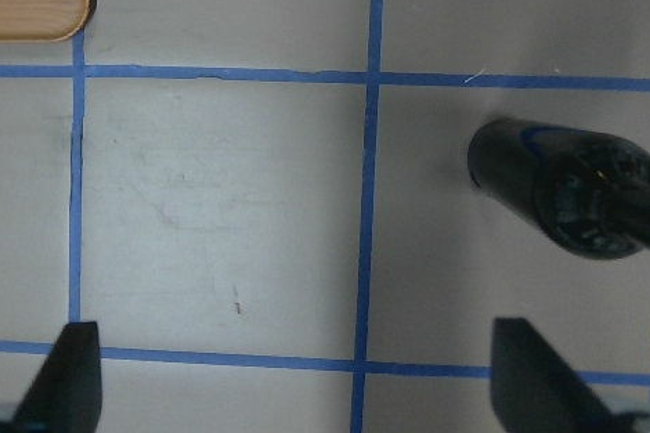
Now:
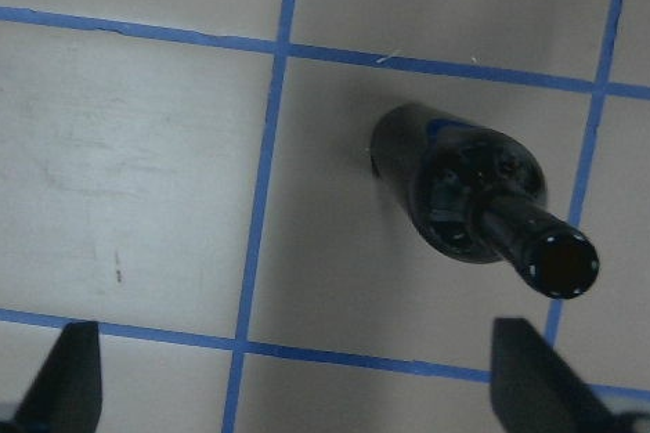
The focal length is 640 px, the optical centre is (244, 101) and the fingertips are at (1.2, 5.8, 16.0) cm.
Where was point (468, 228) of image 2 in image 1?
[601, 226]
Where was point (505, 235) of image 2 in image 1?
[648, 227]
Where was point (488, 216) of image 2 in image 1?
[622, 212]
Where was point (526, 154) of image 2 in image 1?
[639, 150]
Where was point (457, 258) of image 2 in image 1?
[586, 256]
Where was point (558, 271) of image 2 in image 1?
out of view
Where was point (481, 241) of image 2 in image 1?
[617, 236]
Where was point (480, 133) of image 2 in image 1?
[588, 137]
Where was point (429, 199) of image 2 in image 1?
[554, 203]
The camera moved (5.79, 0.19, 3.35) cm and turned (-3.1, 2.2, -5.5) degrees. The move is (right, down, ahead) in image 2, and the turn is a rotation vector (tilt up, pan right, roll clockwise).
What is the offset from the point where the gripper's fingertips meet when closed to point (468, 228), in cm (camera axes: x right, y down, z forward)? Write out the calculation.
In image 1: (601, 226)
Lens distortion: small
With the camera's turn undone = (601, 226) rotated by (3.1, -2.2, 5.5) degrees = (555, 220)
Disparity in x = 555 − 468 = 87 px
Pixels from centre = 555 − 244 = 311 px
Depth = (focal length × move right − pixels from centre × move ahead) ÷ disparity = (640 × 5.79 − 311 × 3.35) ÷ 87 = (3705.6 − 1041.85) ÷ 87 = 2663.75 ÷ 87 = 30.6 cm
Right of the camera = (x − centre x) × depth ÷ focal length = (468 − 244) × 30.6 ÷ 640 = 10.7 cm
Down from the camera = (y − centre y) × depth ÷ focal length = (228 − 101) × 30.6 ÷ 640 = 6.1 cm
Offset = (right, down, depth) − fingertips = (10.7, 6.1, 30.6) − (1.2, 5.8, 16.0) = (9.5, 0.3, 14.6) cm
If I closed now, would that point be between the fingertips? no
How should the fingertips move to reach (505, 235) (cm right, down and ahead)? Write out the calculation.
In image 1: (648, 227)
Lens distortion: small
With the camera's turn undone = (648, 227) rotated by (3.1, -2.2, 5.5) degrees = (599, 225)
Disparity in x = 599 − 505 = 94 px
Pixels from centre = 599 − 244 = 355 px
Depth = (focal length × move right − pixels from centre × move ahead) ÷ disparity = (640 × 5.79 − 355 × 3.35) ÷ 94 = (3705.6 − 1189.25) ÷ 94 = 2516.35 ÷ 94 = 26.8 cm
Right of the camera = (x − centre x) × depth ÷ focal length = (505 − 244) × 26.8 ÷ 640 = 10.9 cm
Down from the camera = (y − centre y) × depth ÷ focal length = (235 − 101) × 26.8 ÷ 640 = 5.6 cm
Offset = (right, down, depth) − fingertips = (10.9, 5.6, 26.8) − (1.2, 5.8, 16.0) = (9.7, -0.2, 10.8) cm
If I closed now, would that point be between the fingertips? no
